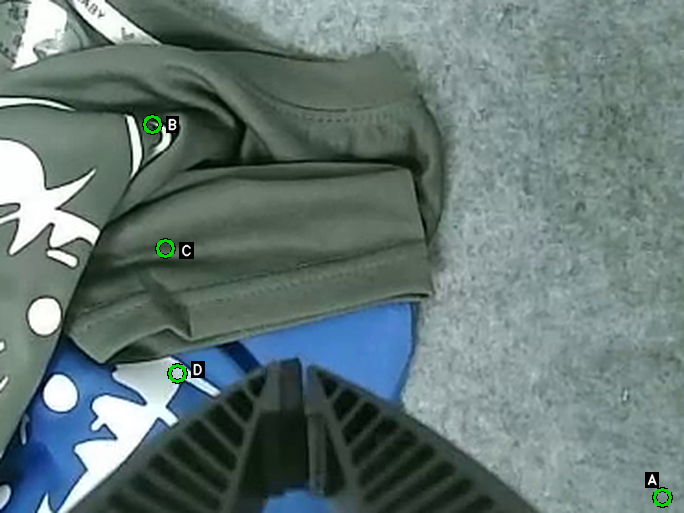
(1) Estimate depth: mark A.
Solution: ~27.6 cm
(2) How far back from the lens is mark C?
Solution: ~26.4 cm
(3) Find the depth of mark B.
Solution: ~26.7 cm
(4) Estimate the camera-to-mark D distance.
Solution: ~25.6 cm
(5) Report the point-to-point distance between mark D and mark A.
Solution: ~16.3 cm
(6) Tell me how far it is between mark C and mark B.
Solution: ~4.0 cm
